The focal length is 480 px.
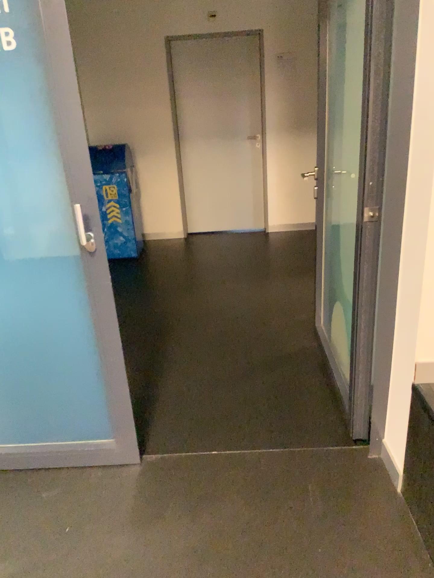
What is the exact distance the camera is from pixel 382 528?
1671 mm

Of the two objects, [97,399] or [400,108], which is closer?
[400,108]

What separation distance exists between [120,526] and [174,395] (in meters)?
0.87

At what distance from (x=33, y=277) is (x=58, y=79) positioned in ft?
2.31

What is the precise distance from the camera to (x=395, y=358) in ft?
5.74

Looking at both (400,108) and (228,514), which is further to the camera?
(228,514)

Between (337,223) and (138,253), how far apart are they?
8.85 ft

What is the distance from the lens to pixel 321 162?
2.51 metres

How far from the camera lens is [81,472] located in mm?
2018

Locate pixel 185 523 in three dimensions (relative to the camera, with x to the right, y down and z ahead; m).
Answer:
(-0.11, 0.87, 1.74)

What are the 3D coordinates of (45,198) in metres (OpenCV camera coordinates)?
(-0.59, -0.29, 1.66)

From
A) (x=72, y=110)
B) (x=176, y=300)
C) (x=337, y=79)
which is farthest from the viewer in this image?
(x=176, y=300)

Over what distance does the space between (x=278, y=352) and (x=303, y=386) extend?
1.31ft

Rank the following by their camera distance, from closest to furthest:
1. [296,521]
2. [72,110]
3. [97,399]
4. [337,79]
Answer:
[72,110] → [296,521] → [97,399] → [337,79]

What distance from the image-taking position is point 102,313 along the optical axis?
1.77 m

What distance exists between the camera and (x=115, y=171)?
15.1 feet

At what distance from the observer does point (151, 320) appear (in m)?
3.46

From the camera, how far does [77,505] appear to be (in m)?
1.85

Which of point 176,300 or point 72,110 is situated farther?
point 176,300

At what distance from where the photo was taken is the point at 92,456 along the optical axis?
202 centimetres

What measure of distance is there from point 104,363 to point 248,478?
2.42 feet

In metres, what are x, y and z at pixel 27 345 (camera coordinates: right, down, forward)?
(-0.74, 0.25, 1.89)

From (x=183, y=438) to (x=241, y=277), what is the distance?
212 centimetres
